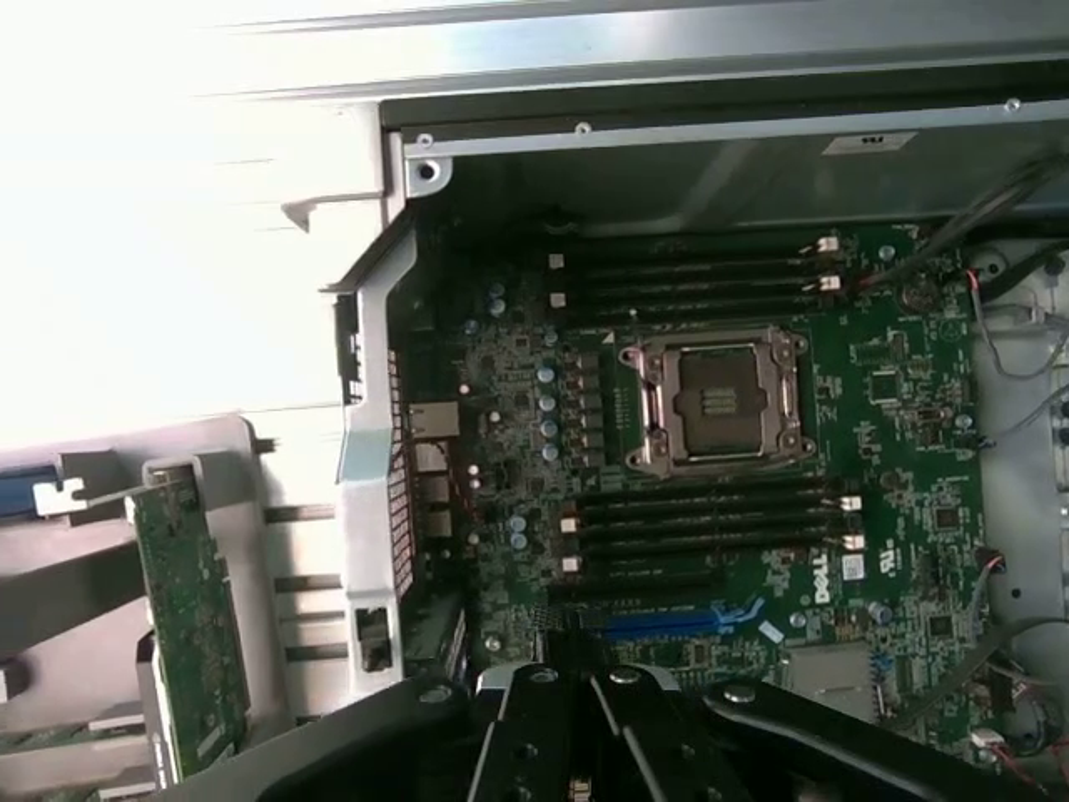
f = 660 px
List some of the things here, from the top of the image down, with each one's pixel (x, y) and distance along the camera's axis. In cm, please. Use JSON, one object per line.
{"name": "black cable", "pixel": [1034, 174], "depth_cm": 27.3}
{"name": "black cable", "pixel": [1034, 226], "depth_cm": 36.6}
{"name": "black cable", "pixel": [1014, 274], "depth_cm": 36.6}
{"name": "silver CPU socket", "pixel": [715, 401], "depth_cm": 35.2}
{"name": "green circuit board card", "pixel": [552, 410], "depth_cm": 35.2}
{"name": "green motherboard", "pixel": [725, 458], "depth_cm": 35.1}
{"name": "black cable", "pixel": [979, 588], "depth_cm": 34.5}
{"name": "black cable", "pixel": [998, 639], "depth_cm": 35.1}
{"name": "green motherboard", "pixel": [197, 669], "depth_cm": 30.9}
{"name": "black cable", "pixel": [1043, 741], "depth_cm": 35.4}

